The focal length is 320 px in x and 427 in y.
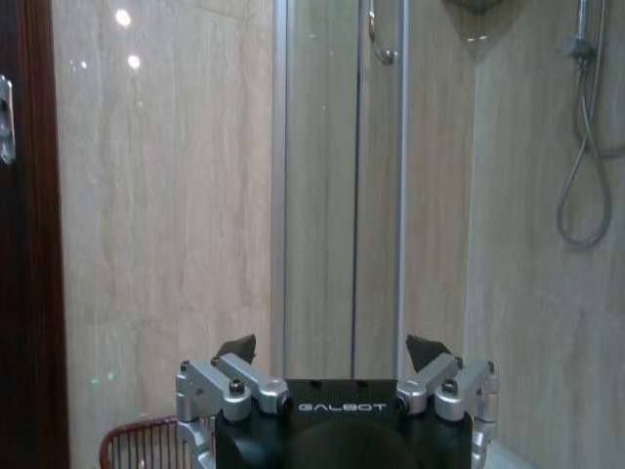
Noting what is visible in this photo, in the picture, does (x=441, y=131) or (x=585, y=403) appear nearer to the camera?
(x=585, y=403)

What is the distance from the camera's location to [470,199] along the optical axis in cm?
131.8

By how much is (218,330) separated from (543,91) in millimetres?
1201

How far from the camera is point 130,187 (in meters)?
0.777

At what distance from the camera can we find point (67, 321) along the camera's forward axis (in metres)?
0.738

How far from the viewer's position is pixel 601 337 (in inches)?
36.58

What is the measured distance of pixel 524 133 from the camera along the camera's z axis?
3.683ft

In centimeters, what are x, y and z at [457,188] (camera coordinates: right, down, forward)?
(58.7, -15.1, 128.4)

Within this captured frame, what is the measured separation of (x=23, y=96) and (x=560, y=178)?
4.771 ft

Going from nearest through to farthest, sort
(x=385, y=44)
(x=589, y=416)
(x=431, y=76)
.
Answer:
(x=385, y=44) → (x=589, y=416) → (x=431, y=76)

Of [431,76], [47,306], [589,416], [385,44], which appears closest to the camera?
[385,44]

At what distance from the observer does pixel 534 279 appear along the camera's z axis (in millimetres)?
1094

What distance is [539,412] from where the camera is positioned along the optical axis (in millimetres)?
1076

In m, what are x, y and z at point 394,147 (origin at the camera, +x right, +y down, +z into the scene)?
(0.142, -0.119, 0.554)

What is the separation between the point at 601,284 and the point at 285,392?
3.864 feet

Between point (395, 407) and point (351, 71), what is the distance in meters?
0.545

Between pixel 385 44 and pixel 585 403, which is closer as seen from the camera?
pixel 385 44

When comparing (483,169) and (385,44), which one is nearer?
(385,44)

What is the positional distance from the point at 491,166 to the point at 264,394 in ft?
4.394

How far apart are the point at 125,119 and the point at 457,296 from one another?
1252 mm

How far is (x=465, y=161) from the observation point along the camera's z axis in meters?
1.296

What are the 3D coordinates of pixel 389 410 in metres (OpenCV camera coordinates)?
(0.031, 0.052, 0.127)

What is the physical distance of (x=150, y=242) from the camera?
80.3 cm
